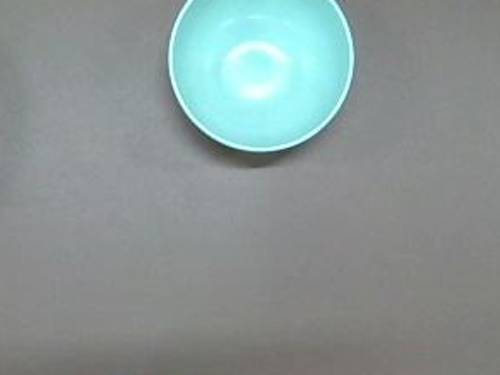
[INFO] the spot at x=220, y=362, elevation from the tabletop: 0.0 inches
